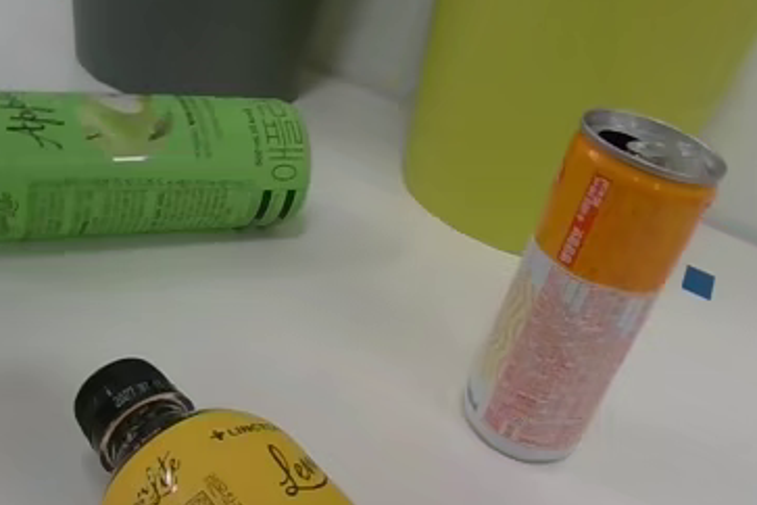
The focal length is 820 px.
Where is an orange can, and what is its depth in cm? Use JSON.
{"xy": [620, 209], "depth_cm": 26.7}
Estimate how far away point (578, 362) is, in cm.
30.3
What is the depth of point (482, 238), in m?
0.481
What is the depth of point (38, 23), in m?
0.581
